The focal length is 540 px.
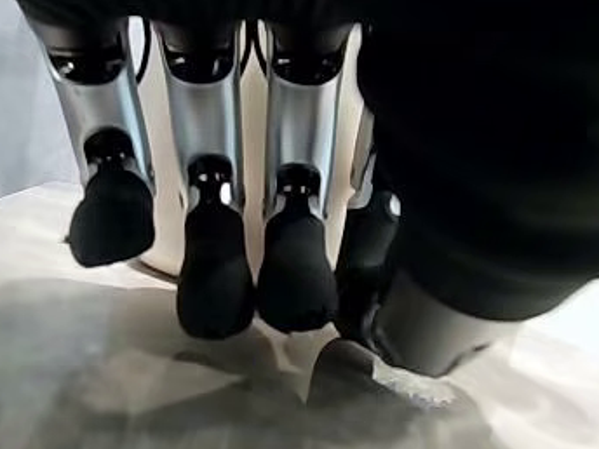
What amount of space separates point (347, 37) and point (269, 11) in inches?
2.10

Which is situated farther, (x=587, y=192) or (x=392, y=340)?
(x=392, y=340)

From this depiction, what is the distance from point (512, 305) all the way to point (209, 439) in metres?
0.06

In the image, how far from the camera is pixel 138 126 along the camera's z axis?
0.13 metres

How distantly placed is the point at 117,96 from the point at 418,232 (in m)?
0.08

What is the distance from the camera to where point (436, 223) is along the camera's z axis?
0.214 ft

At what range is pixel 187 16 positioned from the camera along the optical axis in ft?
0.22

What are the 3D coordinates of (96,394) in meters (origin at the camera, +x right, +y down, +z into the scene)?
(-0.040, 0.034, 0.104)

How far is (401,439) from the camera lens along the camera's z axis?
0.354ft

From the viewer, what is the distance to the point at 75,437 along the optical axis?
0.09 metres

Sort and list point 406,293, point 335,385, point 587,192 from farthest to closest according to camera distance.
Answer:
point 335,385
point 406,293
point 587,192

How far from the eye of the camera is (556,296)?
2.64 inches

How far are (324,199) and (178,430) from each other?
0.06m

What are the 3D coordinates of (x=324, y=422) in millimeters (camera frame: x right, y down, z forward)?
(5, 38, 103)

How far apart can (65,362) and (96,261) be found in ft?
0.10

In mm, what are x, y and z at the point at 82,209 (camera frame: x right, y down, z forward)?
(-41, -3, 100)

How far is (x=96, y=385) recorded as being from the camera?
0.11 m

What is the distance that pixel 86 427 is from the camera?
94 mm

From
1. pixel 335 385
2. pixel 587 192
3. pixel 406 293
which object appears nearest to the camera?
pixel 587 192

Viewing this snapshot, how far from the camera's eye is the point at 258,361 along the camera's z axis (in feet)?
0.39

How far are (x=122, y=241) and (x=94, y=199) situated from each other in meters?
0.01

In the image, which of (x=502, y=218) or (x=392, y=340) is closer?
(x=502, y=218)
